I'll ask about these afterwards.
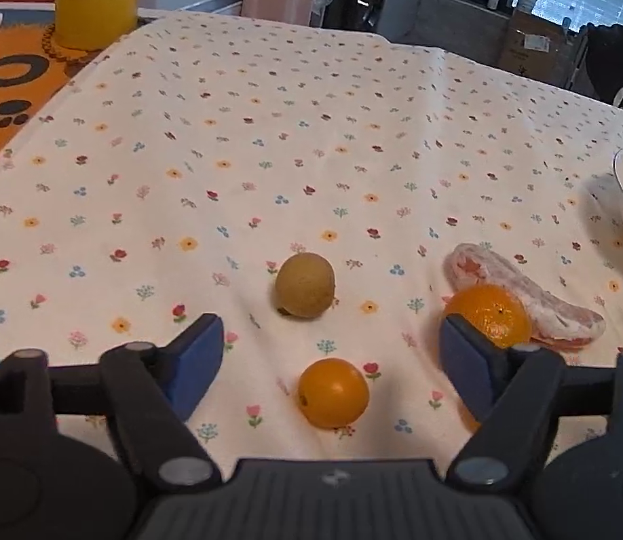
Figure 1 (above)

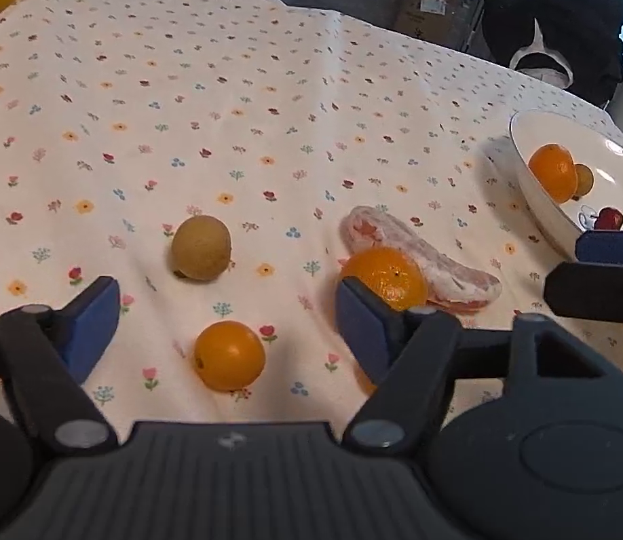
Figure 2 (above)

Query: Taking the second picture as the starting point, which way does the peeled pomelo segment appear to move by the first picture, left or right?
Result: right
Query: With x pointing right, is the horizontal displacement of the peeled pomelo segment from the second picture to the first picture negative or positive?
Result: positive
